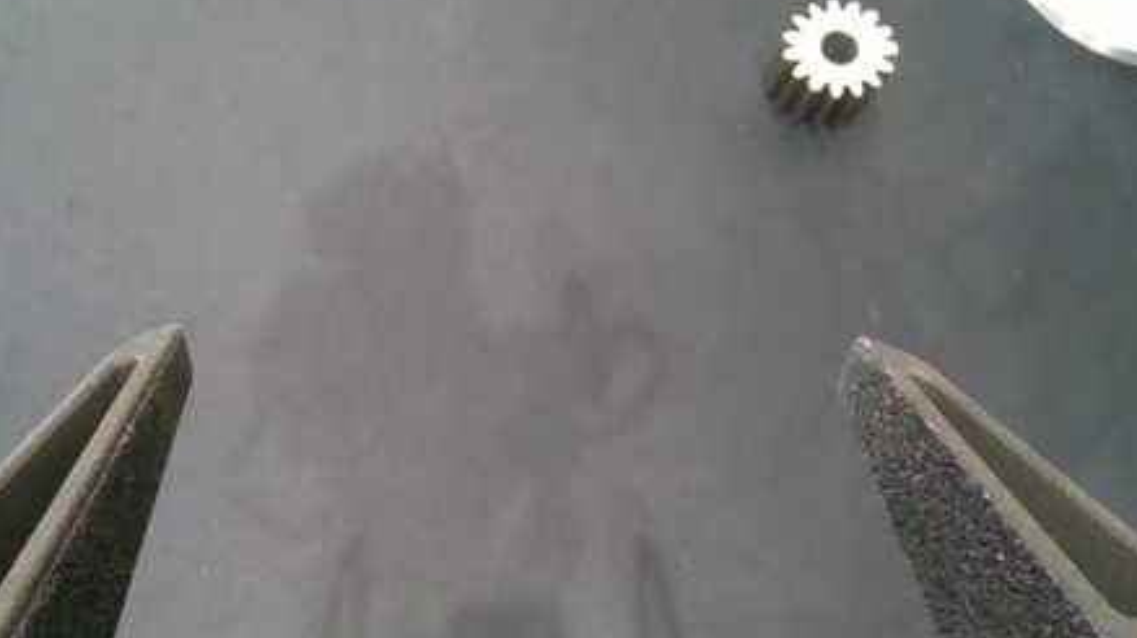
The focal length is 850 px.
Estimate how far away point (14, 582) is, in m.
0.078
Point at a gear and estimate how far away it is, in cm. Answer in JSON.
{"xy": [829, 68], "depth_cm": 32.0}
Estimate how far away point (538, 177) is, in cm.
34.3
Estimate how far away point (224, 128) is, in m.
0.353
